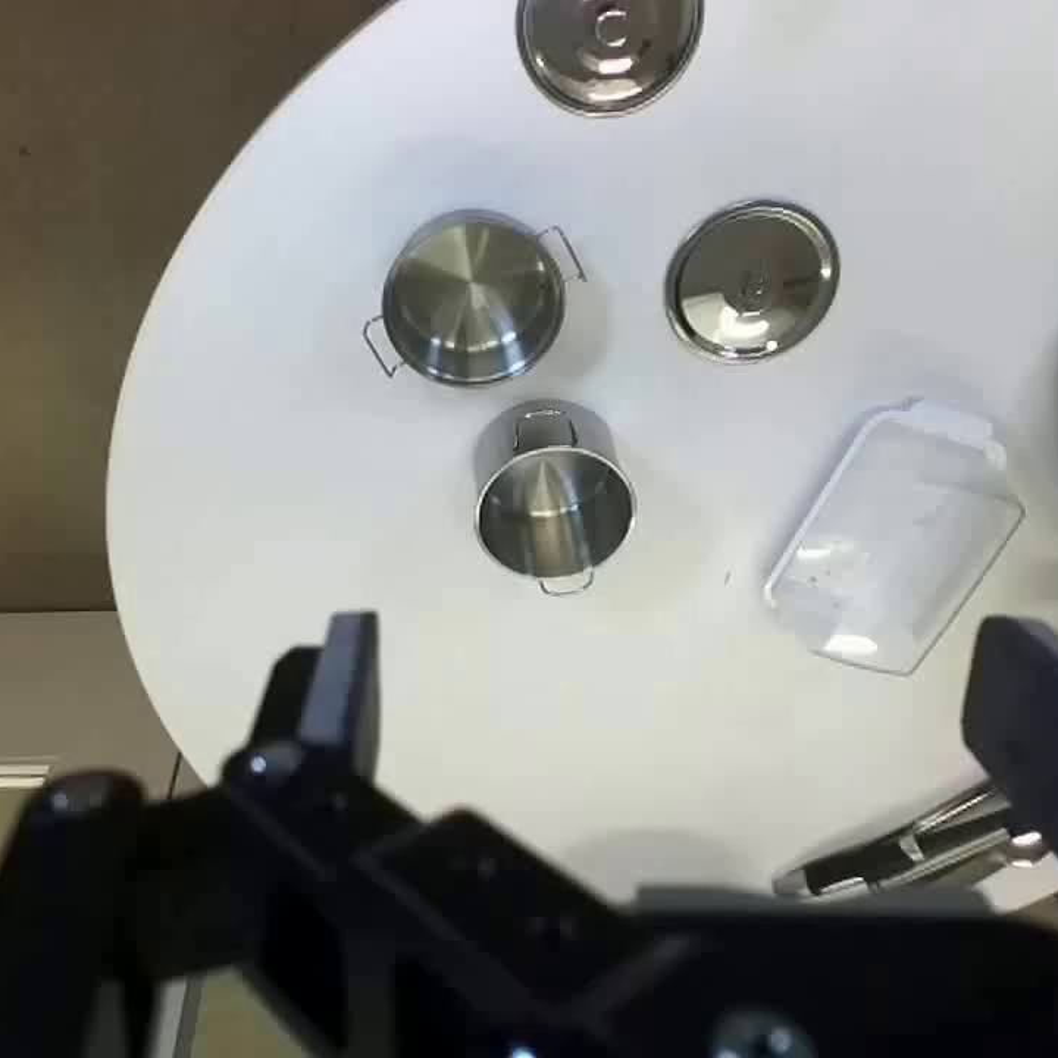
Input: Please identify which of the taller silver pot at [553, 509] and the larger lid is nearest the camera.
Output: Closer: the larger lid
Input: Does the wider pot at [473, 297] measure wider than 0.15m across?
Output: no
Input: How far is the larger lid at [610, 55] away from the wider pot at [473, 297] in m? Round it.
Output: About 0.15m.
